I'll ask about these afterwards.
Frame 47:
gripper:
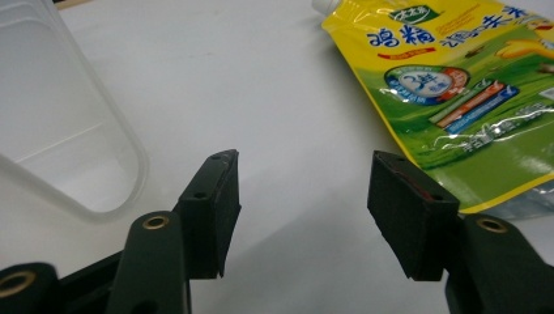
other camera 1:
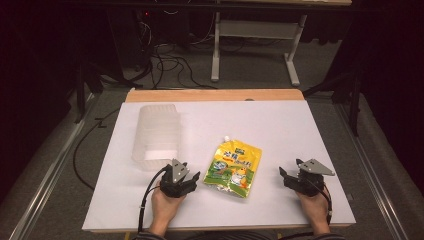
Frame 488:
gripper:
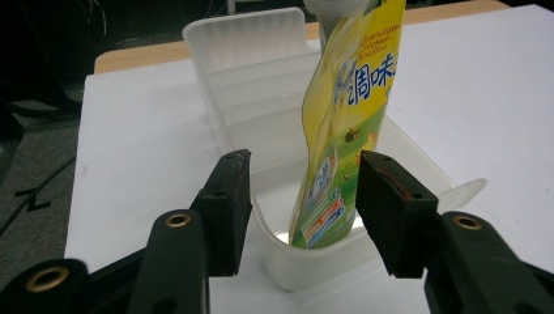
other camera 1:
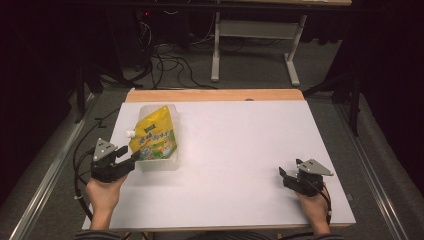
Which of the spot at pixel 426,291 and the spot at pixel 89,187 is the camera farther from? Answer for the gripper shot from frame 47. spot at pixel 89,187
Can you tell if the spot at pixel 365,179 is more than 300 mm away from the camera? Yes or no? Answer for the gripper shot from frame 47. no
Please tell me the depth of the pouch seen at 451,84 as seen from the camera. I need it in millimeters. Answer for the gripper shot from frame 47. 146
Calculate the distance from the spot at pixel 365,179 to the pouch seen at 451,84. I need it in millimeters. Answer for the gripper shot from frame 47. 69
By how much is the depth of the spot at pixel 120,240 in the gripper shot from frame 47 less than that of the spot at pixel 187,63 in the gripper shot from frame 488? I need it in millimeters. 249
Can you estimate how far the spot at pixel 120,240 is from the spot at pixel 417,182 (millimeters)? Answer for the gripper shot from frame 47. 125
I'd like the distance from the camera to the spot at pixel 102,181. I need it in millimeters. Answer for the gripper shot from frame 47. 146
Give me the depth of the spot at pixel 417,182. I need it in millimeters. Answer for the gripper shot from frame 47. 76
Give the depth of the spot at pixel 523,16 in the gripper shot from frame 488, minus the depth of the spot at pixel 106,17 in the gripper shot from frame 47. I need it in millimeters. 247
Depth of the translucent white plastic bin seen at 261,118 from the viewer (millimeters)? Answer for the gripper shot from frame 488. 279
